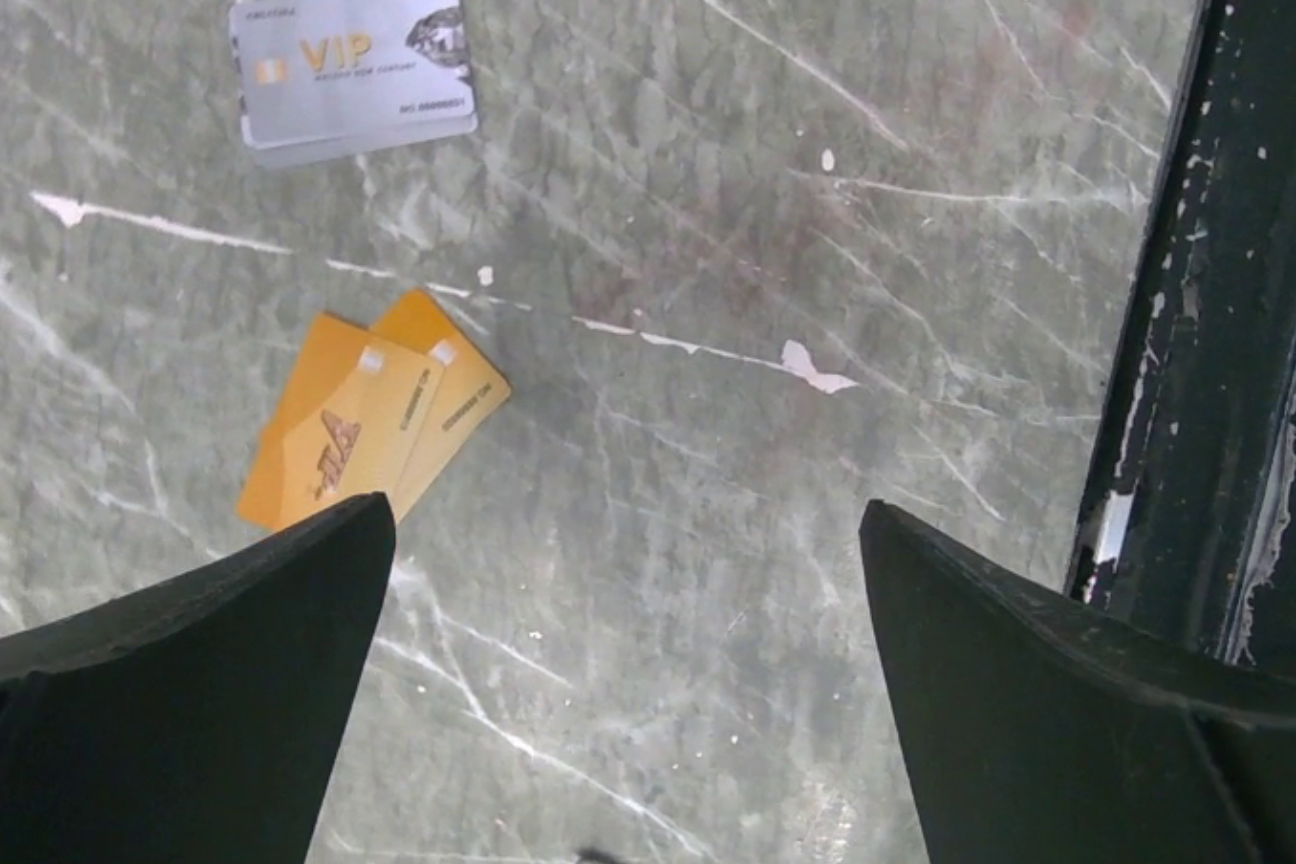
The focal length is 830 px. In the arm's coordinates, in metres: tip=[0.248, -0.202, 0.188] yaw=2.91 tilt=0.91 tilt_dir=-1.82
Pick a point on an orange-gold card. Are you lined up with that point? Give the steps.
Orange-gold card: pixel (364, 387)
Going straight down, the gripper lands at: (632, 474)
Error right in the picture: about -0.103 m
Error up in the picture: about 0.033 m
Picture right, in the arm's axes = (cos(yaw), sin(yaw)) = (cos(2.91), sin(2.91)) = (-0.973, 0.230)
Picture up, in the arm's axes = (-sin(yaw), cos(yaw)) = (-0.230, -0.973)
Move = error right * picture right + error up * picture up = -0.103 * (-0.973, 0.230) + 0.033 * (-0.230, -0.973) = (0.093, -0.056) m
New position = tip + move = (0.248, -0.202) + (0.093, -0.056) = (0.341, -0.258) m
Length of the move = sqrt(0.093^2 + (-0.056)^2) = 0.109 m
Lined up (within 0.02 m)? 0.109 >= 0.02, so no
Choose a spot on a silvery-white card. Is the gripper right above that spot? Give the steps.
Silvery-white card: pixel (352, 54)
Going straight down, the gripper lands at: (632, 474)
Error right in the picture: about -0.109 m
Error up in the picture: about 0.160 m
Picture right, in the arm's axes = (cos(yaw), sin(yaw)) = (cos(2.91), sin(2.91)) = (-0.973, 0.230)
Picture up, in the arm's axes = (-sin(yaw), cos(yaw)) = (-0.230, -0.973)
Move = error right * picture right + error up * picture up = -0.109 * (-0.973, 0.230) + 0.160 * (-0.230, -0.973) = (0.069, -0.181) m
New position = tip + move = (0.248, -0.202) + (0.069, -0.181) = (0.317, -0.383) m
Length of the move = sqrt(0.069^2 + (-0.181)^2) = 0.194 m
Lined up (within 0.02 m)? 0.194 >= 0.02, so no
